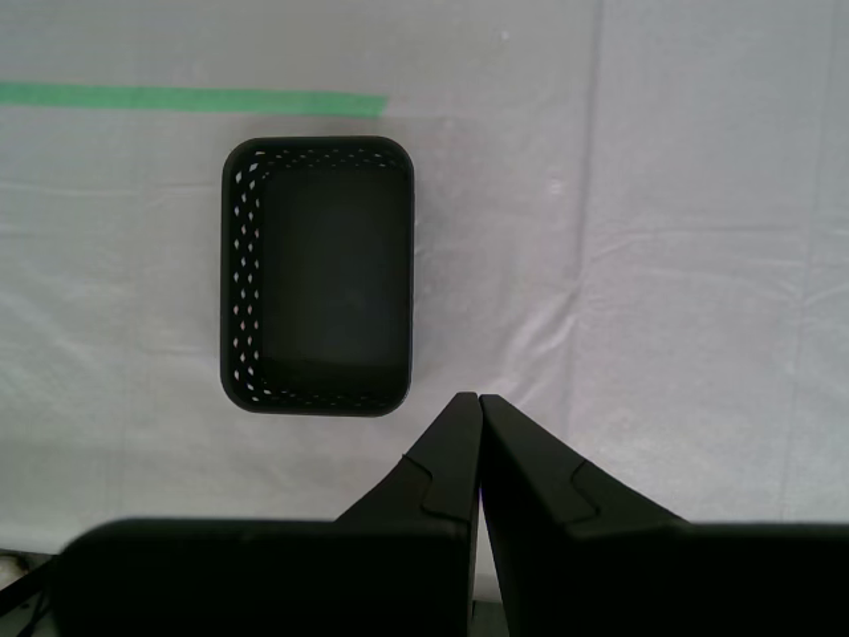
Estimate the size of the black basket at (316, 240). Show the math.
Actual span ≈ 19.7 cm
Endpoints: (315, 413), (318, 138)
Apparent span = √((318 − 315)² + (413 − 138)²) = 275 px
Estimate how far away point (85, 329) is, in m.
0.445
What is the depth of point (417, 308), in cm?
41.6
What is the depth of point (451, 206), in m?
0.410
